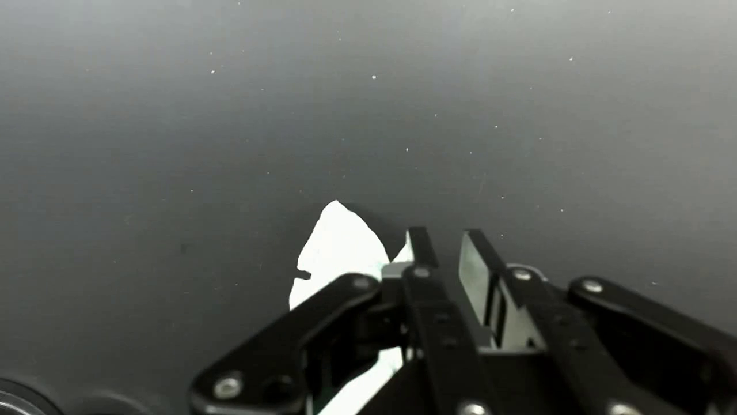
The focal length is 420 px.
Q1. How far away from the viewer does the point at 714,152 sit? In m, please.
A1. about 0.327m

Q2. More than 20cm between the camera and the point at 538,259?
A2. yes

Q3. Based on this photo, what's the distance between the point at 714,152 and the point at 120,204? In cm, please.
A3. about 47.4cm

